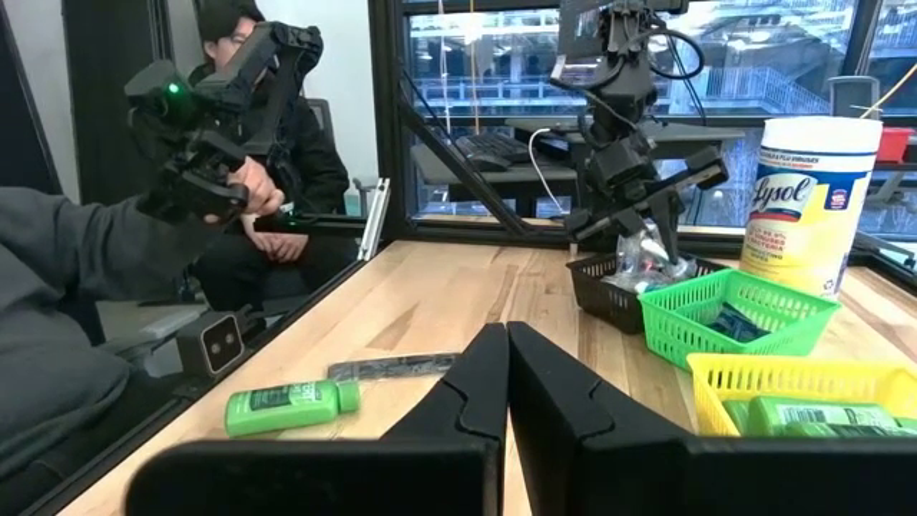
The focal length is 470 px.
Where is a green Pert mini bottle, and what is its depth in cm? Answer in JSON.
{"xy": [307, 403], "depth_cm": 36.2}
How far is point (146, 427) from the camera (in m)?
0.374
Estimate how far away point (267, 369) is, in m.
0.453
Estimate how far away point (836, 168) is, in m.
0.497
